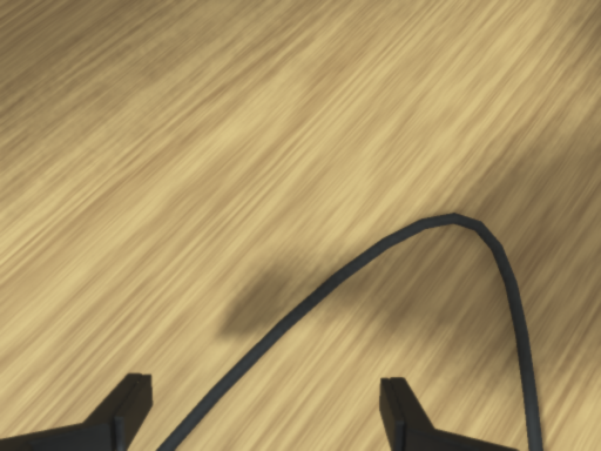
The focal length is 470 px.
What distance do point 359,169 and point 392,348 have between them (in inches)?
2.71

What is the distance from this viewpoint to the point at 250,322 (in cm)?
16.1

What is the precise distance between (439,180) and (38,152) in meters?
0.155

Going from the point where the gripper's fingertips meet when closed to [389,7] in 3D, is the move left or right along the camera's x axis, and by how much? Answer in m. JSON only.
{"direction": "right", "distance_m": 0.050}

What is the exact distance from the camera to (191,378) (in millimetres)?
153

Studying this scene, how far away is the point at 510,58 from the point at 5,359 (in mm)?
231

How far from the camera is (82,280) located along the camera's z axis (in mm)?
161

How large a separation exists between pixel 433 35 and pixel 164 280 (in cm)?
15.8

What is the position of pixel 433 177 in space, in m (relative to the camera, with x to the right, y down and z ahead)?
(0.053, -0.019, 0.186)

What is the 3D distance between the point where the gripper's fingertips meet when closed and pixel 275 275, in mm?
48

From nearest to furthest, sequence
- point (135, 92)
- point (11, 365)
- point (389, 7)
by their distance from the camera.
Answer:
point (11, 365) → point (135, 92) → point (389, 7)

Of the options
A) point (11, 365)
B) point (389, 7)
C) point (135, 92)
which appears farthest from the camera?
point (389, 7)

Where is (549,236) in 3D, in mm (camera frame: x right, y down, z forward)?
(96, 4, 180)

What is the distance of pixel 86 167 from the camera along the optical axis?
0.176 m

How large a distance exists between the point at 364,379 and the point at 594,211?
0.377ft

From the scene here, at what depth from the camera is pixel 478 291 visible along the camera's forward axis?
170 millimetres

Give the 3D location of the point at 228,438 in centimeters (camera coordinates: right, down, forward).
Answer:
(-2.3, 6.7, 14.7)

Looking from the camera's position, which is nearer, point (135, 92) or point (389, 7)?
point (135, 92)

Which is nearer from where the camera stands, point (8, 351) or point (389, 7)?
point (8, 351)

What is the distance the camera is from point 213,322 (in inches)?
6.29

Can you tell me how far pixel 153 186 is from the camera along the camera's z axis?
176 millimetres

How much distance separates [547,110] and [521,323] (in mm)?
96

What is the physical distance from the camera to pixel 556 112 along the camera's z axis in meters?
0.201

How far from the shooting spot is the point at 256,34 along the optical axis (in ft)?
0.670

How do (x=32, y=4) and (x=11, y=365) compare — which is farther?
(x=32, y=4)

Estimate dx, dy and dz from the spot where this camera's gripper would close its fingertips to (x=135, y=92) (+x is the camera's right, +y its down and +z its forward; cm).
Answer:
(-5.7, -9.9, 6.2)
